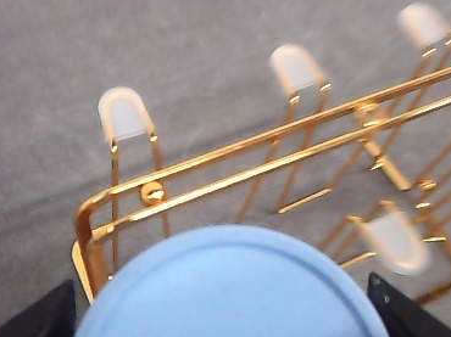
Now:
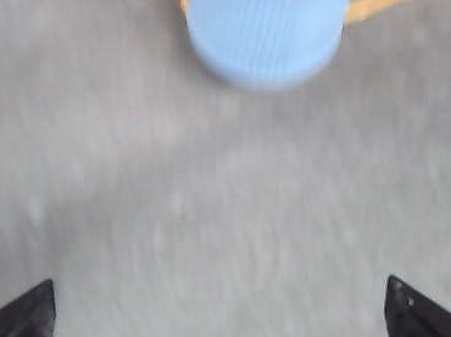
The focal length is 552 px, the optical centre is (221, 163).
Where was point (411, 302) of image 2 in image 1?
on the gripper
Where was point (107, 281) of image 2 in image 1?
out of view
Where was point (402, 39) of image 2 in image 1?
out of view
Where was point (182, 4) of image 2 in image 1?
out of view
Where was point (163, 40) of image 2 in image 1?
out of view
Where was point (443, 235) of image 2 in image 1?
out of view
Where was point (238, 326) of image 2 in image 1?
out of view
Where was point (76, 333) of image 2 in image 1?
out of view
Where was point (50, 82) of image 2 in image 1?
out of view
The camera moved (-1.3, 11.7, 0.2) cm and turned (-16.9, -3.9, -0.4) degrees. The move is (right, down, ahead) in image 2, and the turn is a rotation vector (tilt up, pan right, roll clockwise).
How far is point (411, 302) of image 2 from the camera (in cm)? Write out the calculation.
Same point in image 1: it moves with the camera, so can't triangulate
Depth ≈ 11.4 cm
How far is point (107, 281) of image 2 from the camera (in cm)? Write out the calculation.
Same point in image 1: out of view, so can't triangulate
Depth ≈ 30.2 cm
